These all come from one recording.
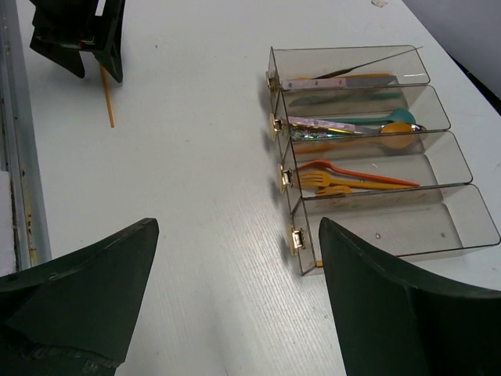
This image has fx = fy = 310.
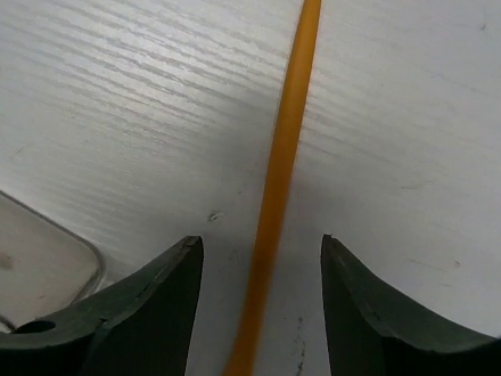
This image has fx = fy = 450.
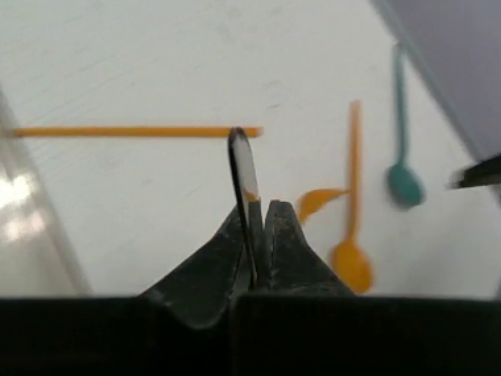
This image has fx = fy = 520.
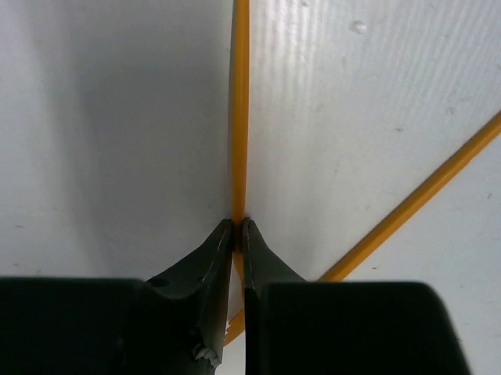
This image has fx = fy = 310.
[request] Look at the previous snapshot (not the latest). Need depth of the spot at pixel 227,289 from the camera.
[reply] about 3.3 in
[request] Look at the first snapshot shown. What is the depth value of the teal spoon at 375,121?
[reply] about 18.5 in
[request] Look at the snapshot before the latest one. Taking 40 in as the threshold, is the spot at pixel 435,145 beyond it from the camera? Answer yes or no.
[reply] no
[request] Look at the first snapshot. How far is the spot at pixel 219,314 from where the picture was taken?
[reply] about 13.9 in
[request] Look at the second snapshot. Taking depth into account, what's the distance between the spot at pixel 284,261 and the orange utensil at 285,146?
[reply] about 1.6 in
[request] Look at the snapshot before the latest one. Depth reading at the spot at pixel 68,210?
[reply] about 12.7 in
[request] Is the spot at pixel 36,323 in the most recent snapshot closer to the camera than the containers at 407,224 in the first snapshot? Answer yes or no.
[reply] yes
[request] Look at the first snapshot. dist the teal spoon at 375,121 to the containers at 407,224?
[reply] about 6.4 in
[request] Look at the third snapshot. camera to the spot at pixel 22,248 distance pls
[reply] about 12.0 in
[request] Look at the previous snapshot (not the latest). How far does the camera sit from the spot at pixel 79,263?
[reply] about 12.6 in
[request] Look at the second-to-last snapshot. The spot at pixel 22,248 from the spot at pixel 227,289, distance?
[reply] about 10.0 in
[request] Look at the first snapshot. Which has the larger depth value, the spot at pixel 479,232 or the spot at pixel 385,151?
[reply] the spot at pixel 385,151
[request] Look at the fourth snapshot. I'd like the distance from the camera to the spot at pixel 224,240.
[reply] about 4.4 in
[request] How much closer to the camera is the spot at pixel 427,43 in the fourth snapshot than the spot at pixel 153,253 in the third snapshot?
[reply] 9.0 in
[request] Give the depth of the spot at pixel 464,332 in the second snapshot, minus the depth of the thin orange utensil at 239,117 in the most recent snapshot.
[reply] -2.1 in
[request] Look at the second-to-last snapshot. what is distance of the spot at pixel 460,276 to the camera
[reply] about 19.7 in
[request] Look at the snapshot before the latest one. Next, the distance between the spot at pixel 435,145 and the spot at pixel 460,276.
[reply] about 5.2 in
